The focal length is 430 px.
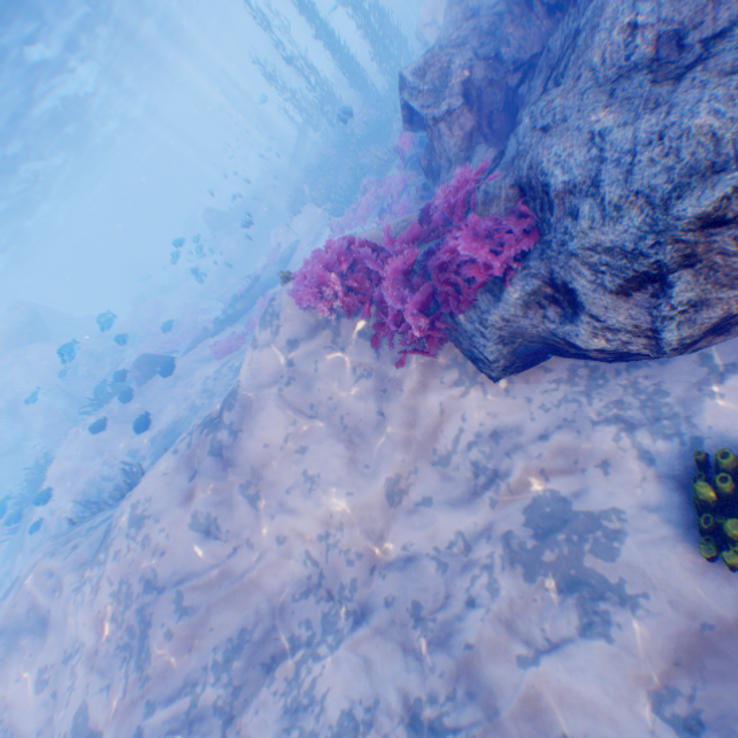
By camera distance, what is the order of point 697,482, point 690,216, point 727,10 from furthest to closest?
1. point 727,10
2. point 697,482
3. point 690,216

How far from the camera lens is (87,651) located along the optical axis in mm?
7042

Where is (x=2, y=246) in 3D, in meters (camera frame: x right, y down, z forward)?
(-30.57, -10.18, 36.86)

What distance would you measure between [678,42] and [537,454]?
4.52 m

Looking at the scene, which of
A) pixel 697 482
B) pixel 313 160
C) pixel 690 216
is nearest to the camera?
pixel 690 216

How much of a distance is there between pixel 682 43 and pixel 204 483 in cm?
814

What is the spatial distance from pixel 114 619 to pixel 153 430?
10.1 metres

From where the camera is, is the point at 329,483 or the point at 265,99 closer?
the point at 329,483

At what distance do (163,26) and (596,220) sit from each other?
39.8 metres

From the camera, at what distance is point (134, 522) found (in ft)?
24.1

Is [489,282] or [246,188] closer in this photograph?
[489,282]

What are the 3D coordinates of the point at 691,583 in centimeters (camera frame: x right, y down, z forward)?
(297, 197, 383)

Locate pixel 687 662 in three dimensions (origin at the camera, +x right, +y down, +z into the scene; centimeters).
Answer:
(273, 251, 355)

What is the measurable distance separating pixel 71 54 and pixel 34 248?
3558cm

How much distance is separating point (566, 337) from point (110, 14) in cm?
2959

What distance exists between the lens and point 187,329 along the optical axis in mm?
28951

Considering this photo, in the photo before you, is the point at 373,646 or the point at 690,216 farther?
the point at 373,646

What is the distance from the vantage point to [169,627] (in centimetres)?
617

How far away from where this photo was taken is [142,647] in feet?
20.7

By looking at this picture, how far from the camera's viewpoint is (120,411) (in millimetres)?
17367

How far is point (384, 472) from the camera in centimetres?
605

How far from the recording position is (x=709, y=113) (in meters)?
3.50

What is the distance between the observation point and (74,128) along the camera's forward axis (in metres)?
31.0
